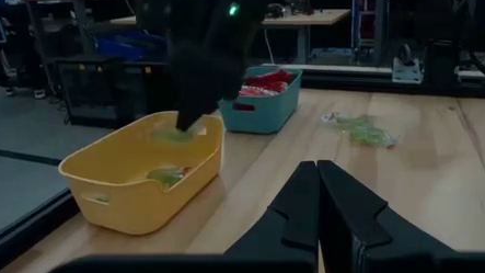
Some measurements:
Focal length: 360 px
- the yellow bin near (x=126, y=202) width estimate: 15.2 centimeters
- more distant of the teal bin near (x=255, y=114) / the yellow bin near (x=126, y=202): the teal bin
